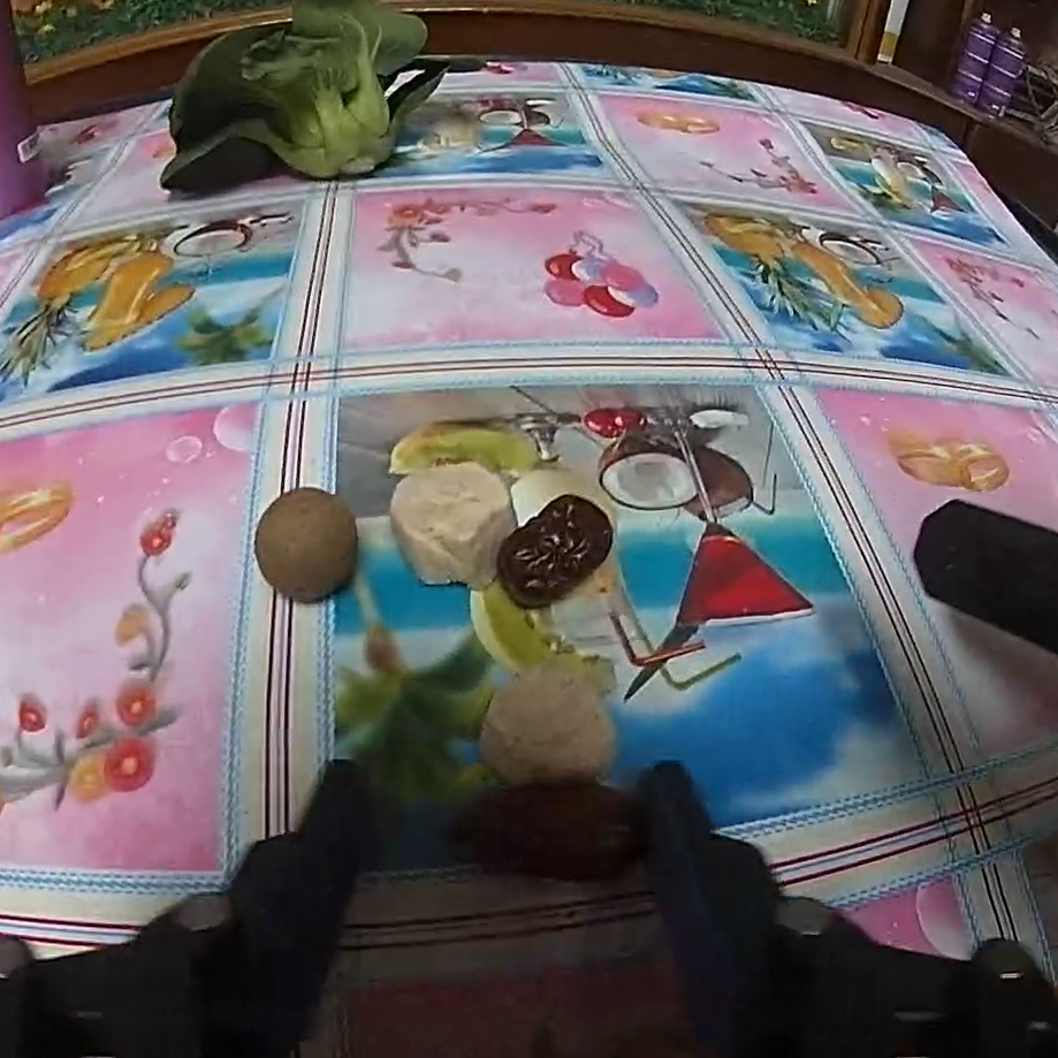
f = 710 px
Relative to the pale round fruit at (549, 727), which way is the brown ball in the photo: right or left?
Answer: left
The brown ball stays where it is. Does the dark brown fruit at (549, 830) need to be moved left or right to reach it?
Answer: left
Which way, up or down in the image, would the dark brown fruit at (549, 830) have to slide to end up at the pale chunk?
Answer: up
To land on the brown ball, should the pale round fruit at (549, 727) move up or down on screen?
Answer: up
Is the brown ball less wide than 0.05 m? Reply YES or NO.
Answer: YES
